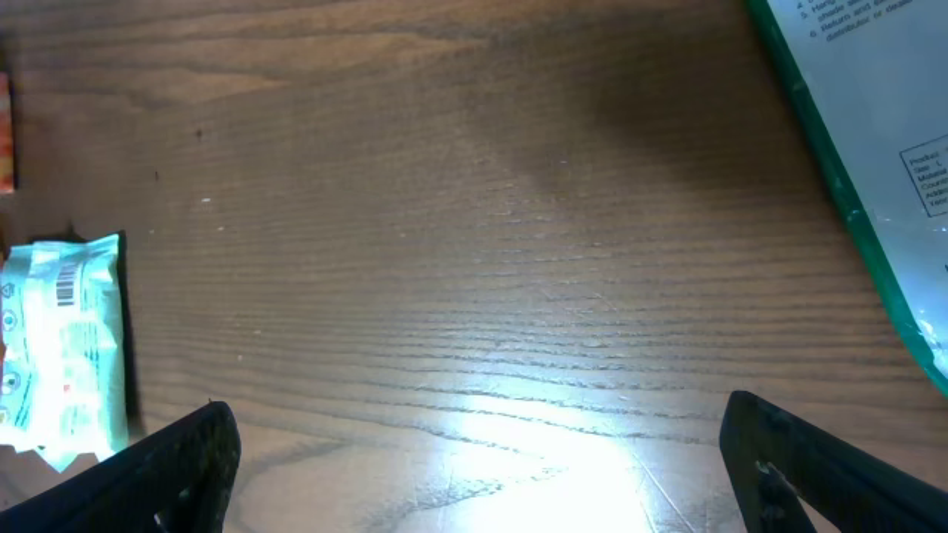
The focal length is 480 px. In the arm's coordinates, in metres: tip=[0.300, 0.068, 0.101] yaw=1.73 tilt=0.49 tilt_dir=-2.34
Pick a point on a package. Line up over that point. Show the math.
Package: at (64, 363)
Going straight down, the gripper lands at: (553, 337)
Offset right in the picture ≈ -0.271 m
Offset up in the picture ≈ -0.029 m
Picture right, in the arm's axes = (cos(yaw), sin(yaw)) = (cos(1.73), sin(1.73)) = (-0.159, 0.987)
Picture up, in the arm's axes = (-sin(yaw), cos(yaw)) = (-0.987, -0.159)
Move = offset right × picture right + offset up × picture up = -0.271 × (-0.159, 0.987) + (-0.029) × (-0.987, -0.159) = (0.072, -0.263) m
New position = tip + move = (0.300, 0.068) + (0.072, -0.263) = (0.372, -0.195) m
Length of the move = √(0.072² + (-0.263)²) = 0.273 m
Lined up before the move (within 0.02 m)? 0.273 ≥ 0.02, so no
